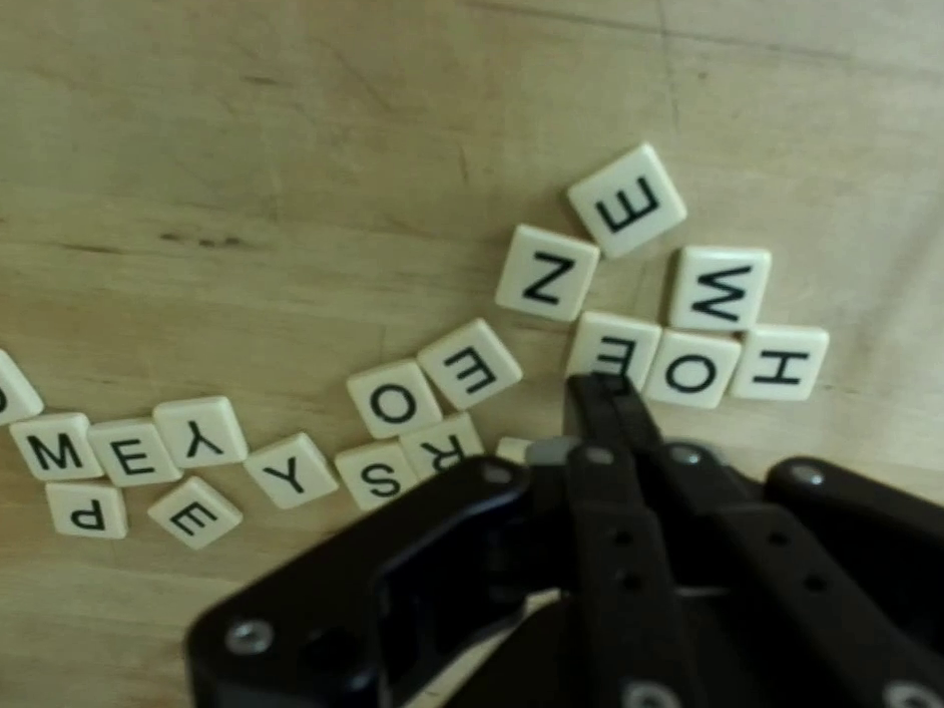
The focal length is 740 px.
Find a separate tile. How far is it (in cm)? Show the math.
Pixel: (392, 395)
Edge pixels: (357, 410), (429, 388)
Apparent size = √((429 − 357)² + (410 − 388)²) = 75 px
Physical size ≈ 1.9 cm
Depth = focal length × physical size / apparent size = 740 × 1.9 / 75 = 18.7 cm
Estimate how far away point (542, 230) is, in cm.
15.7
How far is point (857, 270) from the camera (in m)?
0.161
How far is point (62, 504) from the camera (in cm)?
19.7
